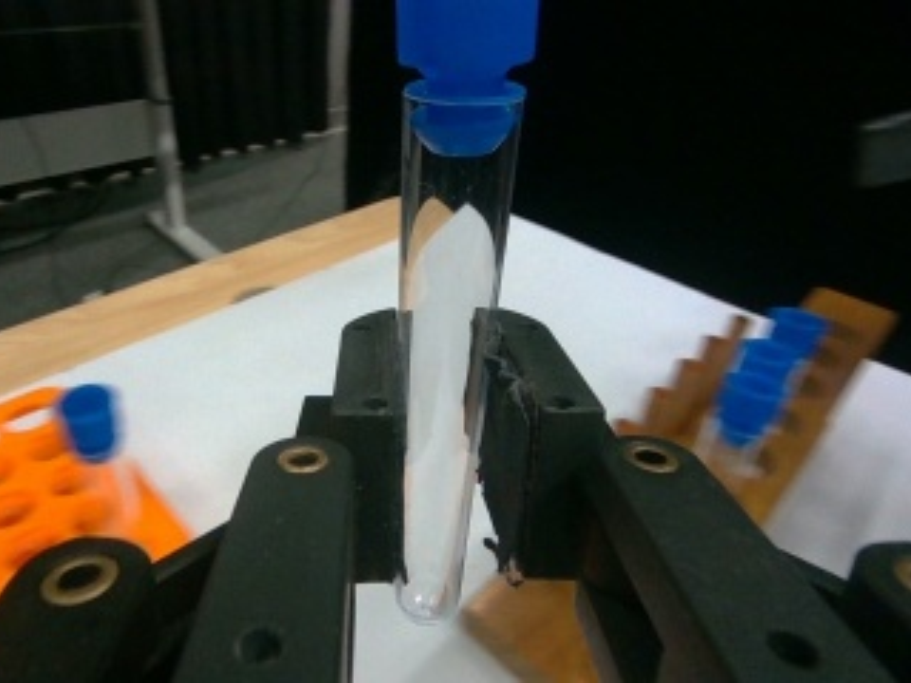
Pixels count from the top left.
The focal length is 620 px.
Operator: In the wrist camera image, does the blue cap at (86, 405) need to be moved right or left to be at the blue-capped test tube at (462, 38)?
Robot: right
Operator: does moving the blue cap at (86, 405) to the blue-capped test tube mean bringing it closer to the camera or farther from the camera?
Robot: closer
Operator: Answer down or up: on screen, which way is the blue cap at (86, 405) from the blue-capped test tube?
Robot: down
